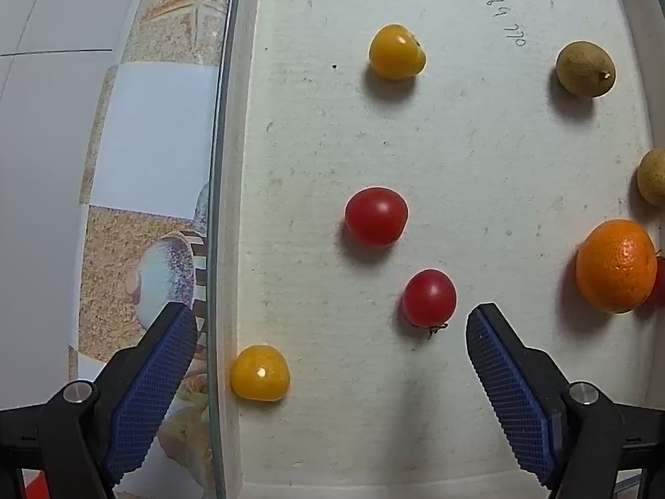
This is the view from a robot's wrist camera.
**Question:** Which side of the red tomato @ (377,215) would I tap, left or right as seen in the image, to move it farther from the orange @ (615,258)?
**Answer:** Right

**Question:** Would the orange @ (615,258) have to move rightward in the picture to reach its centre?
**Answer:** No

